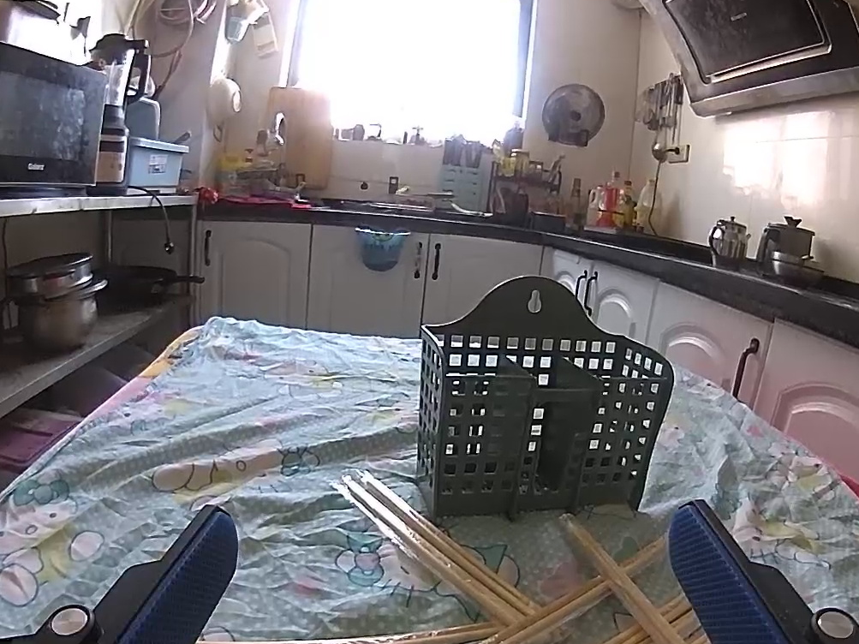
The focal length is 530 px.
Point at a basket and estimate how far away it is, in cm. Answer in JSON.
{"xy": [542, 409], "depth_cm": 35.4}
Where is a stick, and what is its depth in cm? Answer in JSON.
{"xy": [628, 592], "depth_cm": 27.5}
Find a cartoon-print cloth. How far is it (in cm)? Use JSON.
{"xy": [257, 417], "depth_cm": 48.1}
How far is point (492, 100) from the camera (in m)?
2.273
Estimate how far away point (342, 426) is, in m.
0.493
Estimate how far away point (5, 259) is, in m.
1.050
